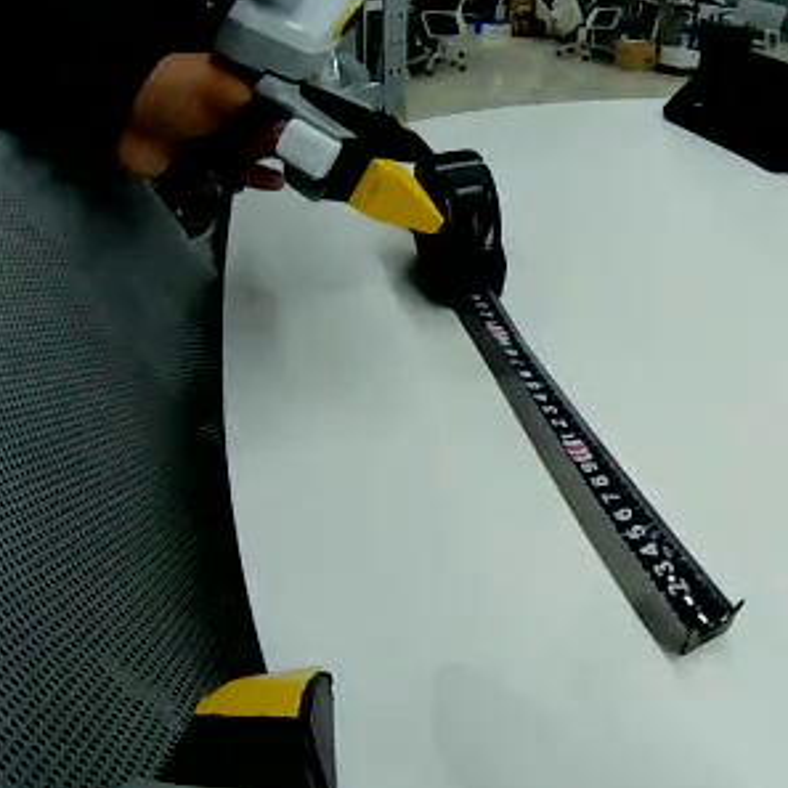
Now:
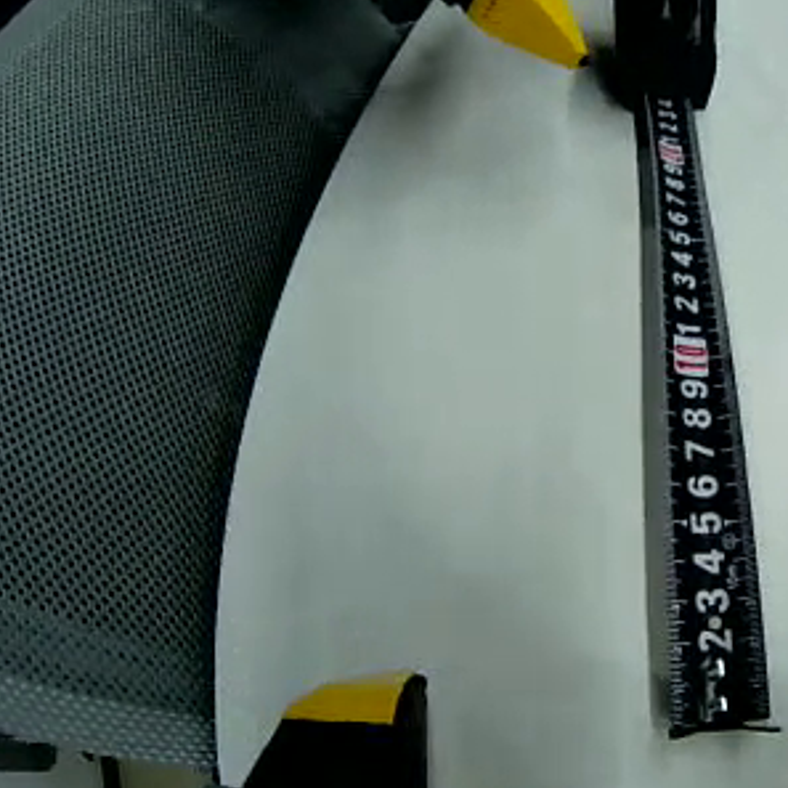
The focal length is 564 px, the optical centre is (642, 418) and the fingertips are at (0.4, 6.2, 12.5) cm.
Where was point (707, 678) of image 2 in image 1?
[684, 606]
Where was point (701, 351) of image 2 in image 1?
[583, 449]
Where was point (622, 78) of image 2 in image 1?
[434, 286]
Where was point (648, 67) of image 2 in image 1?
[460, 271]
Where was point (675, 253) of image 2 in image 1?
[534, 394]
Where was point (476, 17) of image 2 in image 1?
[358, 205]
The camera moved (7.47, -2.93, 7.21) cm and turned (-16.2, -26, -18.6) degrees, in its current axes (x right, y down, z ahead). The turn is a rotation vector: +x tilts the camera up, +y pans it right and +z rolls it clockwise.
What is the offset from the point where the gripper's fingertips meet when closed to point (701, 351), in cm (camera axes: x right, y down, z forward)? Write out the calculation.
In image 1: (583, 449)
Lens distortion: small
Without the rotation = (583, 449) rotated by (16.2, 26, 18.6) degrees = (867, 307)
Shift in x = 867 - 701 = 166 px
Pixels from centre = 867 - 642 = 225 px
Depth = (focal length · move right - pixels from centre · move ahead) / shift = (564 · 7.47 - 225 · 7.21) / 166 = (4213.08 - 1622.25) / 166 = 2590.83 / 166 = 15.6 cm
Right of the camera = (x - centre x) · depth / focal length = (701 - 642) · 15.6 / 564 = 1.6 cm
Down from the camera = (y - centre y) · depth / focal length = (351 - 418) · 15.6 / 564 = -1.9 cm
From the fingertips = (right, down, depth) - fingertips = (1.6, -1.9, 15.6) - (0.4, 6.2, 12.5) = (1.2, -8.1, 3.1) cm
Would the fingertips close on that exact spot? no
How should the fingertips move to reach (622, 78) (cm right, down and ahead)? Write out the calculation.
In image 1: (434, 286)
Lens distortion: noticeable, but triangulation still works here
Without the rotation = (434, 286) rotated by (16.2, 26, 18.6) degrees = (772, 87)
Shift in x = 772 - 622 = 150 px
Pixels from centre = 772 - 642 = 130 px
Depth = (focal length · move right - pixels from centre · move ahead) / shift = (564 · 7.47 - 130 · 7.21) / 150 = (4213.08 - 937.3) / 150 = 3275.78 / 150 = 21.8 cm
Right of the camera ≈ -0.9 cm
Down from the camera ≈ -15.1 cm
From the fingertips = (right, down, depth) - fingertips = (-0.9, -15.1, 21.8) - (0.4, 6.2, 12.5) = (-1.3, -21.3, 9.3) cm
Would the fingertips close on that exact spot? no
